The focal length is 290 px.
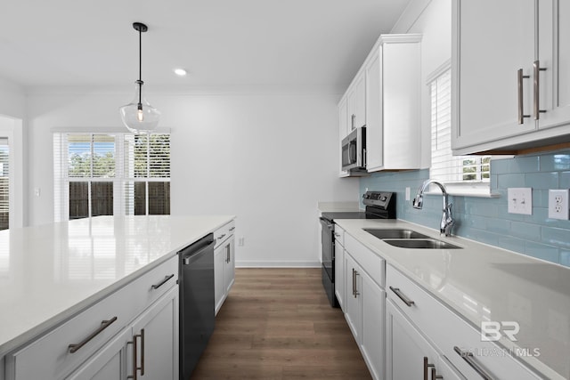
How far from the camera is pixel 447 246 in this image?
1.58 metres

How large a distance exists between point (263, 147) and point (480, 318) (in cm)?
373

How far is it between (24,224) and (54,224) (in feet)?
10.1

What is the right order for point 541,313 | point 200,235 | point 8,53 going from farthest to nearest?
point 8,53 → point 200,235 → point 541,313

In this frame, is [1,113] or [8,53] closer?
[8,53]

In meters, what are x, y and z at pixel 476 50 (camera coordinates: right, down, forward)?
(0.73, -0.53, 1.09)

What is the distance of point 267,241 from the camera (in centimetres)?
421

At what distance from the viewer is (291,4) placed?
7.70ft

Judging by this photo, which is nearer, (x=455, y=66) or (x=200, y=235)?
(x=455, y=66)

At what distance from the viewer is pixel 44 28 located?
2.67 metres

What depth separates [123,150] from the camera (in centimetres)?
430

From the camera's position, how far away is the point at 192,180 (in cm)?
423

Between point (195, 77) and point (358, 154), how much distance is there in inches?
96.7

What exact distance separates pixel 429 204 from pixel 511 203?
820mm

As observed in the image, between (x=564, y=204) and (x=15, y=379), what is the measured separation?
1.63 m

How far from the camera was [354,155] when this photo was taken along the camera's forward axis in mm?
2936

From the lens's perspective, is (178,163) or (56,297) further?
(178,163)

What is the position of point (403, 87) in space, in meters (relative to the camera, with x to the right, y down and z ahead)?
(0.93, -0.80, 2.25)

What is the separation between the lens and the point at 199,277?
1.77 m

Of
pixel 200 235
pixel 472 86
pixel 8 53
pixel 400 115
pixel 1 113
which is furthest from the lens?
pixel 1 113

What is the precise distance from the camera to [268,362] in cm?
191

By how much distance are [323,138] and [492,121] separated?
127 inches

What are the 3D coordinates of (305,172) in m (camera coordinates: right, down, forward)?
(0.31, -0.26, 4.20)
